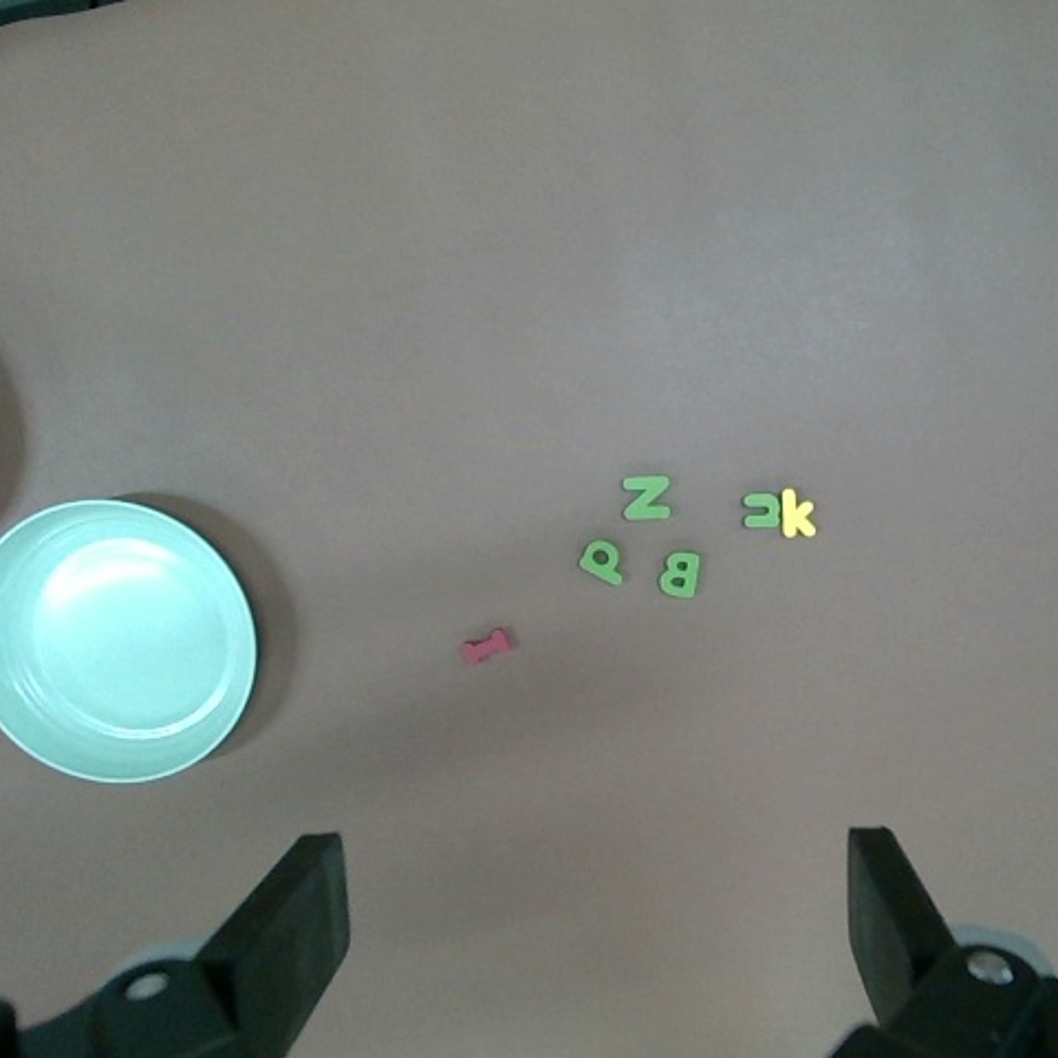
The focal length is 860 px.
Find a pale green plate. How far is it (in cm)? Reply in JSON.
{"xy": [109, 622], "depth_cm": 59.5}
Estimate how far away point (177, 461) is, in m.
0.585
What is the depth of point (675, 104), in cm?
55.7
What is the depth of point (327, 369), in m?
0.577
